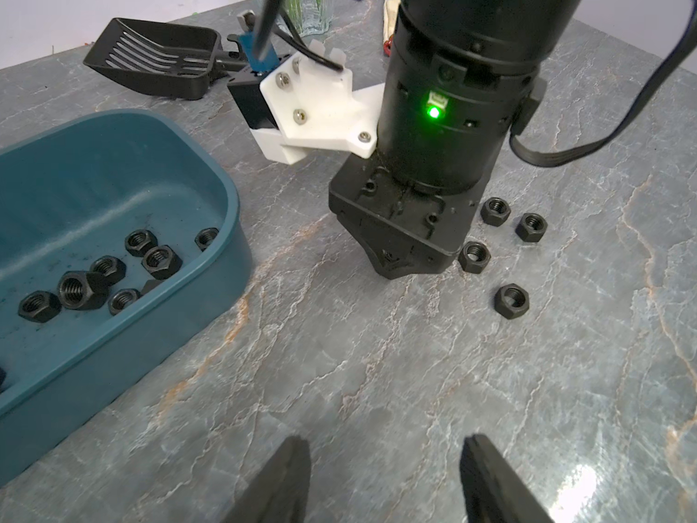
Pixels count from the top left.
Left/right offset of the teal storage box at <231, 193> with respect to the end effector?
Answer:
8.9cm to the left.
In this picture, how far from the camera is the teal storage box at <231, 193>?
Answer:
18.7cm.
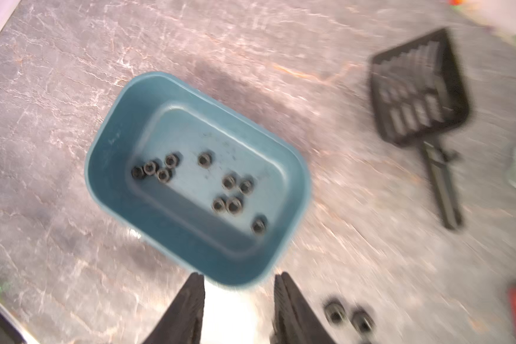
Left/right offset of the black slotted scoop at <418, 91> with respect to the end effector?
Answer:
21.3cm to the right.
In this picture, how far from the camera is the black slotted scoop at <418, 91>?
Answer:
23.4cm.
